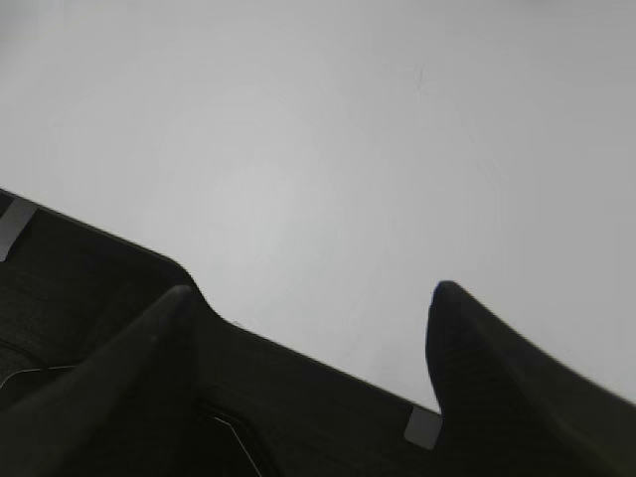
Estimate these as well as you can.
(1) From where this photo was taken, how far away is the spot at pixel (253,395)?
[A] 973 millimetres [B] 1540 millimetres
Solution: A
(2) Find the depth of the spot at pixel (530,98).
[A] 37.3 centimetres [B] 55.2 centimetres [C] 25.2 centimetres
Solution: A
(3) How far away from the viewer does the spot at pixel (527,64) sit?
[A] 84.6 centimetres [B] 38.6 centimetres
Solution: B
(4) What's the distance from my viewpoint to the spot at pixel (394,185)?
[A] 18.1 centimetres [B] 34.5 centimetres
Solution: B
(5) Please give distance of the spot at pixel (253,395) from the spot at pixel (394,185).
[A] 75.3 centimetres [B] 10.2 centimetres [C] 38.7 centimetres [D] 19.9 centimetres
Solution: A
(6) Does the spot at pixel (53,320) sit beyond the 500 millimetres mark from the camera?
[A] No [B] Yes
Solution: B
